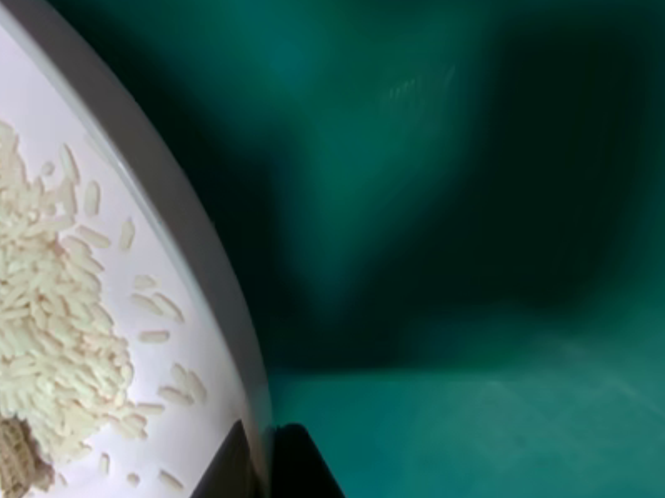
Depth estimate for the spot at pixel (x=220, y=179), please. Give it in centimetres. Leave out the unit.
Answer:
9.3
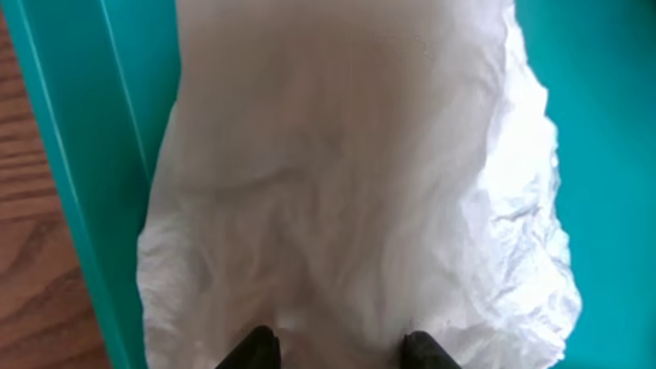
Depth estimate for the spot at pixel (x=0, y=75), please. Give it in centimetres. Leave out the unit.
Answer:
12.6
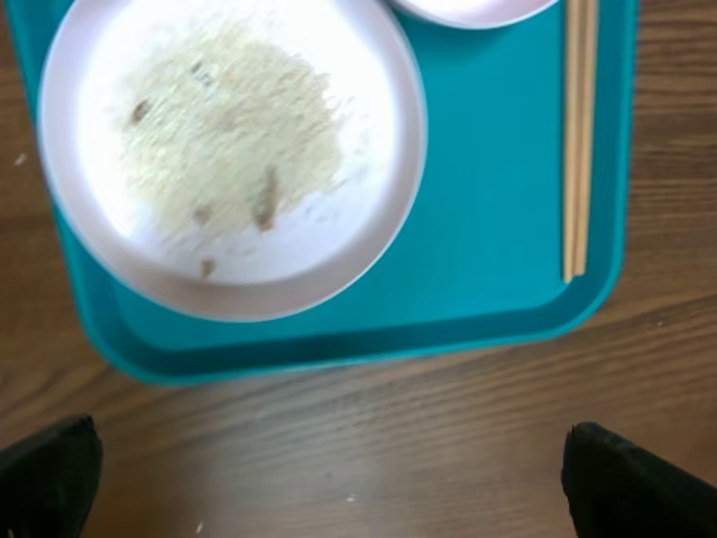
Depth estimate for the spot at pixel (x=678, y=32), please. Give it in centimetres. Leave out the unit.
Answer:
26.8
